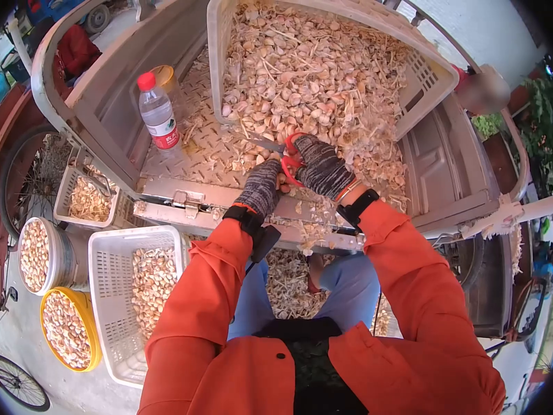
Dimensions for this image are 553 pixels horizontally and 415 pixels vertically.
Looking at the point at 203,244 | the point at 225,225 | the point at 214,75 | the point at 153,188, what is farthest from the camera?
the point at 153,188

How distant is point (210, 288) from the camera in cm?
24.7

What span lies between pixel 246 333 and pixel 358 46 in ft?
2.644

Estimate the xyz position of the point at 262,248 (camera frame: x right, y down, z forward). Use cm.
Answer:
(-2.5, 7.1, 35.9)

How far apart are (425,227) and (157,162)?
2.370 feet

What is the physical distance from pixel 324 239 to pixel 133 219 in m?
0.784

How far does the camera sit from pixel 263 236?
36.0cm

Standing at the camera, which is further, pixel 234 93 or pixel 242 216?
pixel 234 93

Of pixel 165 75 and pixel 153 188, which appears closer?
pixel 165 75

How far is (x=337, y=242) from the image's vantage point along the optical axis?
1.609 ft

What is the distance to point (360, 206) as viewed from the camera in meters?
0.329

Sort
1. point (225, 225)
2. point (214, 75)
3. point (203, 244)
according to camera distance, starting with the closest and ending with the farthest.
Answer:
point (203, 244)
point (225, 225)
point (214, 75)

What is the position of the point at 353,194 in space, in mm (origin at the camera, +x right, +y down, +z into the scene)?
(127, -21, 333)

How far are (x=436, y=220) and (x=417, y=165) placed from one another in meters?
0.186

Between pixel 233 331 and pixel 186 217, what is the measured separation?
0.276 meters

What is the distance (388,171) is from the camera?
55.2cm

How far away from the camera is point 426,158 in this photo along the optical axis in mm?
504

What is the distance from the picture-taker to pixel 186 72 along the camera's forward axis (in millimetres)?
545

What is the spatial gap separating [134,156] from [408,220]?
0.574 meters

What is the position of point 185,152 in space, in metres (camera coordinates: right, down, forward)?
(-0.221, -0.135, 0.472)

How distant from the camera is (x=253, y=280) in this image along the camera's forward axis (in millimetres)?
456

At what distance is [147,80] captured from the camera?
0.259 m

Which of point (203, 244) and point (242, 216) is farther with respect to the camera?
point (242, 216)
